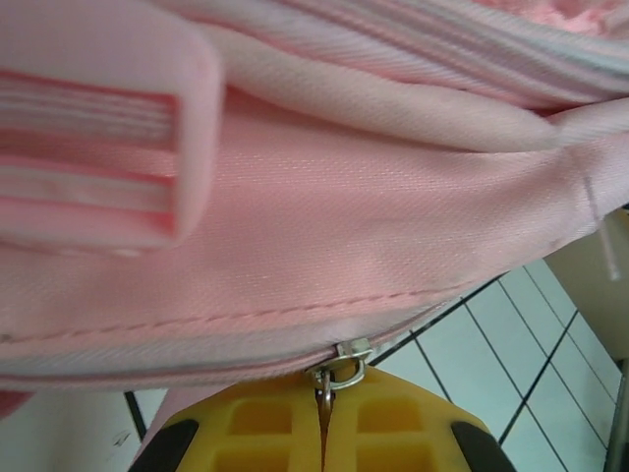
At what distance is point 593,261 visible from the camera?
1.973 ft

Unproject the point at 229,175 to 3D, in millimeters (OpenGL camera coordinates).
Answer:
(-14, 11, -65)

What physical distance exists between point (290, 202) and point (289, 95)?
0.057 feet

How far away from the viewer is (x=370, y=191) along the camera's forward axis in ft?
0.231

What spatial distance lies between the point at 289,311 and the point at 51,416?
0.133 metres

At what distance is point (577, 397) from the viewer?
0.414m

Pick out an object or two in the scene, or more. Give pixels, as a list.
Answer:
- padded shoulder strap [88, 158]

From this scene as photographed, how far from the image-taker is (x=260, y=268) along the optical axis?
6.5 cm

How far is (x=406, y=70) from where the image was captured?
0.065 m

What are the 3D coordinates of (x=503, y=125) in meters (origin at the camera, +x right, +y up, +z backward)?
(0.035, 0.021, -0.071)

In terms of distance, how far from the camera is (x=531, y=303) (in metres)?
0.468

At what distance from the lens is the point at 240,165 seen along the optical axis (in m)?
0.066

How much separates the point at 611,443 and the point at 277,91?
0.528 m

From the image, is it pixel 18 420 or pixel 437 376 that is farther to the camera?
pixel 437 376

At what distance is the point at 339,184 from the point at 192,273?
1.16 inches

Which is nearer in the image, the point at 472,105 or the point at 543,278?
the point at 472,105

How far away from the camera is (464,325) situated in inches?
13.70

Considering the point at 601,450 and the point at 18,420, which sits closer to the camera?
the point at 18,420
